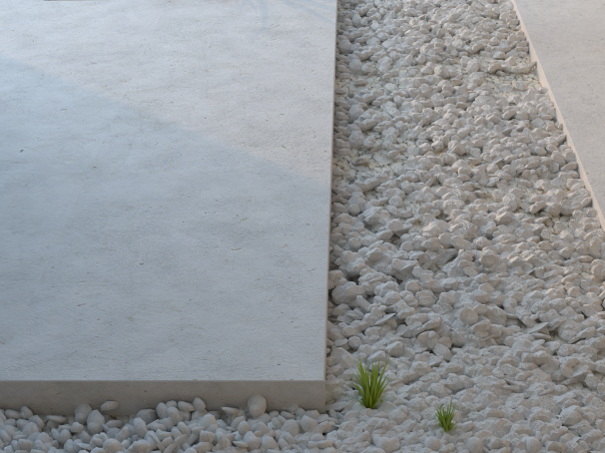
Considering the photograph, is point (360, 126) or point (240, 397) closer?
point (240, 397)

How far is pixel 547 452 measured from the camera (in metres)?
1.89

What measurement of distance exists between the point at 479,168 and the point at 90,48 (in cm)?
172

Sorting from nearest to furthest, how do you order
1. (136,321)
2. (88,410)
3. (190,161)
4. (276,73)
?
(88,410) → (136,321) → (190,161) → (276,73)

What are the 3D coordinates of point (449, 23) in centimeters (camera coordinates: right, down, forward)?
(67, -91, 413)

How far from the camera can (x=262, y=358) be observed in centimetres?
209

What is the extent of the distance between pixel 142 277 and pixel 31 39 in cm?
188

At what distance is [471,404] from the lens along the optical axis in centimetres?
204

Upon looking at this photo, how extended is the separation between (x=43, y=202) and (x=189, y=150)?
52cm

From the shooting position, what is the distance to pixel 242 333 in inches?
85.5

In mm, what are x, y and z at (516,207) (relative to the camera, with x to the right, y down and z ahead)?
(682, -61, 2820)

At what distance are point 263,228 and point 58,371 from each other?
0.76 meters

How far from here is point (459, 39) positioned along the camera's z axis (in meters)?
3.94

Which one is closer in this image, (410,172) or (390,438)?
(390,438)

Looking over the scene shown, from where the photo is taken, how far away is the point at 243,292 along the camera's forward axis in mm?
2316

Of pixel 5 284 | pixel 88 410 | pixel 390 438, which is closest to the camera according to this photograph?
pixel 390 438

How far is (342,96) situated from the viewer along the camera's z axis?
359cm

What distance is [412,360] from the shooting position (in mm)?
2203

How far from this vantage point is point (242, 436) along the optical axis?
1989 millimetres

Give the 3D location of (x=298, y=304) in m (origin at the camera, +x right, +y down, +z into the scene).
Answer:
(-0.01, 0.20, 2.26)

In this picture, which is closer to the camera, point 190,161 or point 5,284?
point 5,284

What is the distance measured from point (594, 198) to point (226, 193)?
1154 mm

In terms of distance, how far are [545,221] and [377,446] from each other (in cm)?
113
